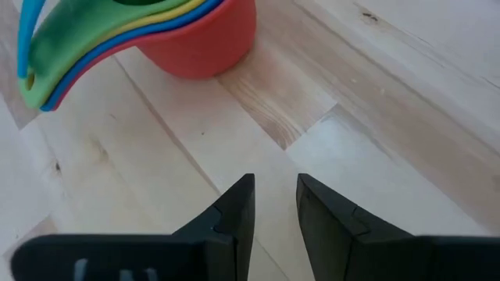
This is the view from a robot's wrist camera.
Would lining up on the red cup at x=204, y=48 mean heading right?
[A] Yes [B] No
B

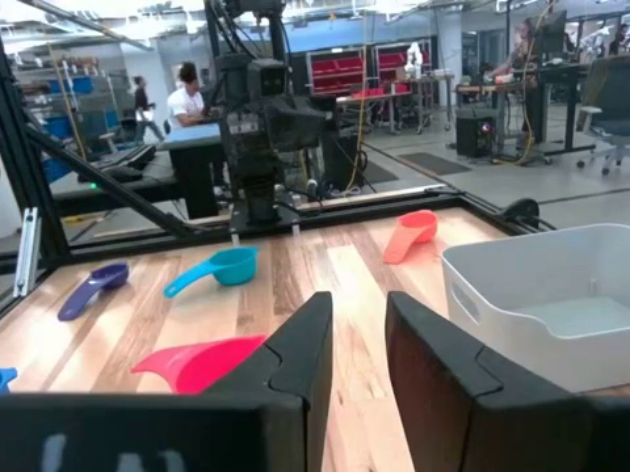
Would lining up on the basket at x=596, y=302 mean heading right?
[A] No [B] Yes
B

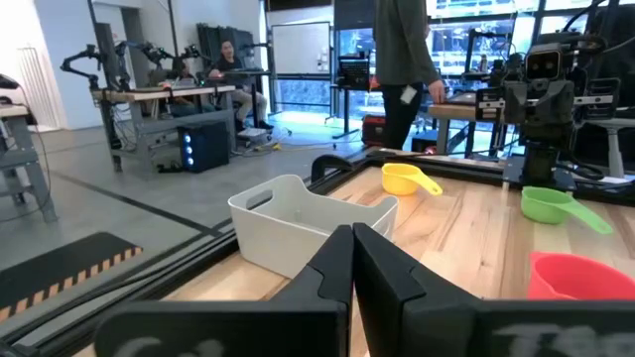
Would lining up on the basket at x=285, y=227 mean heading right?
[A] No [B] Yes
A

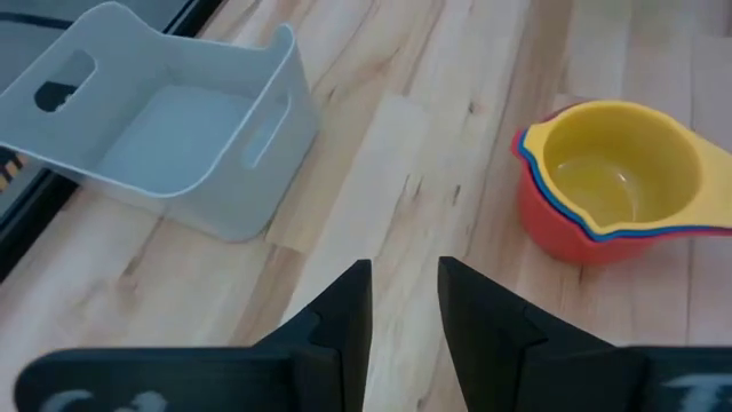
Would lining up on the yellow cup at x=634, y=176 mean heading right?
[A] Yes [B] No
A

